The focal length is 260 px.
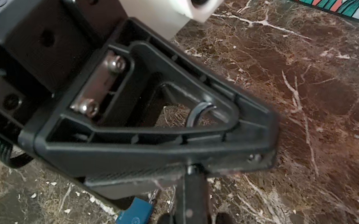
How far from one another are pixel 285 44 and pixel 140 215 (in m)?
0.35

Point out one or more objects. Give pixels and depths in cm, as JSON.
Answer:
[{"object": "blue padlock", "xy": [134, 217], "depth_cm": 34.1}]

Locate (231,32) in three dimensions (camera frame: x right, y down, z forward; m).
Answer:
(0.107, -0.152, 0.514)

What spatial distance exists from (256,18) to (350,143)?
294 mm

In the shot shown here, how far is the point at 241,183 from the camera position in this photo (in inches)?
13.50

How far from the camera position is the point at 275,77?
1.388ft

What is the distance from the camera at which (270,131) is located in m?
0.09

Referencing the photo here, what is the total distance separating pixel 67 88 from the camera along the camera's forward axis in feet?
0.34

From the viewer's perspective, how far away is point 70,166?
0.10 metres

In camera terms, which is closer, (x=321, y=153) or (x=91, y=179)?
(x=91, y=179)

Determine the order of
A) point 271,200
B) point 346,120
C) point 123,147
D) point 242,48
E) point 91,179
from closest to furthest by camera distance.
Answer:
point 123,147 < point 91,179 < point 271,200 < point 346,120 < point 242,48

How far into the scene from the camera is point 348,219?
0.952ft

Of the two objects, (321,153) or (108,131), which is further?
(321,153)

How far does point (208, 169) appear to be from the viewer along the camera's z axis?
95mm

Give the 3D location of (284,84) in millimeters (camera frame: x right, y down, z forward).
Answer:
(167, -41, 408)

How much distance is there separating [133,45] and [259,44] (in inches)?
16.20

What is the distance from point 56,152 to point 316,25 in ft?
1.65

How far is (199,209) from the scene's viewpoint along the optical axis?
3.31 inches
